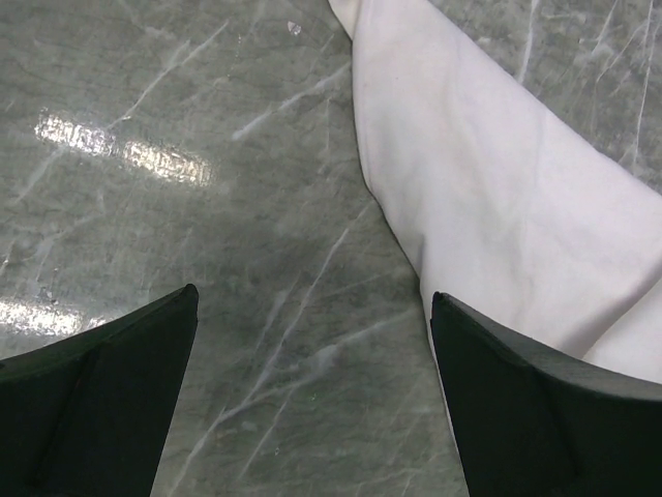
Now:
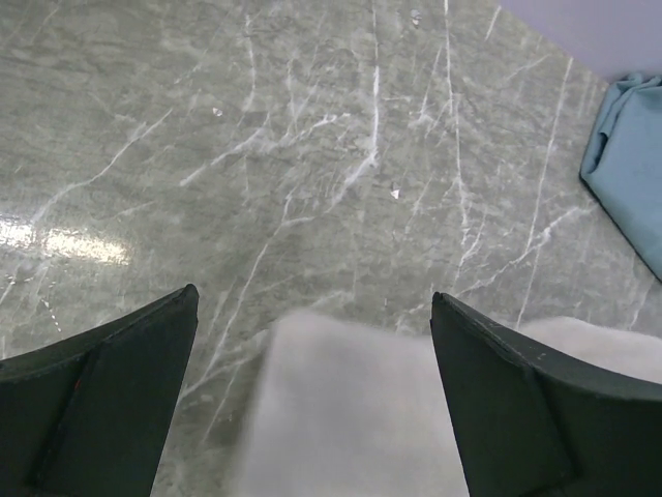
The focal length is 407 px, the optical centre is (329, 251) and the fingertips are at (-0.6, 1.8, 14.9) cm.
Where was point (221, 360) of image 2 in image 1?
[271, 381]
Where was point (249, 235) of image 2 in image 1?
[324, 215]
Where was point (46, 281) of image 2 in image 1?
[48, 264]
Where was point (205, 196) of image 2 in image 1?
[267, 156]
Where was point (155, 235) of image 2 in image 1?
[195, 209]
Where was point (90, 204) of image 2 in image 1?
[107, 161]
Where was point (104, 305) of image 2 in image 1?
[123, 301]
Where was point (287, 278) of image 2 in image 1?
[369, 277]
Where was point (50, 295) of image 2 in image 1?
[53, 284]
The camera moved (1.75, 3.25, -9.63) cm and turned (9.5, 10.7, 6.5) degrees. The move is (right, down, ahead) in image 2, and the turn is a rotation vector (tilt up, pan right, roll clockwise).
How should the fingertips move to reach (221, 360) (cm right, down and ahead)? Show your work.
Same point in image 1: (271, 381)
Lens distortion: small
Corrected for the turn = (271, 381) rotated by (-9.5, -10.7, -6.5) degrees = (204, 479)
Parallax in y = 479 - 360 = 119 px
Pixels from centre = 479 - 251 = 228 px
Depth = (focal length × move down - pixels from centre × move ahead) / parallax = (407 × 3.25 - 228 × (-9.63)) / 119 = (1322.75 - (-2195.64)) / 119 = 3518.39 / 119 = 29.6 cm
Right of the camera = (x - centre x) × depth / focal length = (221 - 329) × 29.6 / 407 = -7.9 cm
Down from the camera = (y - centre y) × depth / focal length = (360 - 251) × 29.6 / 407 = 7.9 cm
Offset = (right, down, depth) - fingertips = (-7.9, 7.9, 29.6) - (-0.6, 1.8, 14.9) = (-7.3, 6.1, 14.7) cm
Is that point where the fingertips would close? no
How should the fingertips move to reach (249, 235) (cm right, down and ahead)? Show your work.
Same point in image 1: (324, 215)
Lens distortion: small
Corrected for the turn = (324, 215) rotated by (-9.5, -10.7, -6.5) degrees = (247, 288)
Parallax in y = 288 - 235 = 53 px
Pixels from centre = 288 - 251 = 37 px
Depth = (focal length × move down - pixels from centre × move ahead) / parallax = (407 × 3.25 - 37 × (-9.63)) / 53 = (1322.75 - (-356.31)) / 53 = 1679.06 / 53 = 31.7 cm
Right of the camera = (x - centre x) × depth / focal length = (249 - 329) × 31.7 / 407 = -6.2 cm
Down from the camera = (y - centre y) × depth / focal length = (235 - 251) × 31.7 / 407 = -1.2 cm
Offset = (right, down, depth) - fingertips = (-6.2, -1.2, 31.7) - (-0.6, 1.8, 14.9) = (-5.6, -3.0, 16.8) cm
Is that point where the fingertips would close? no
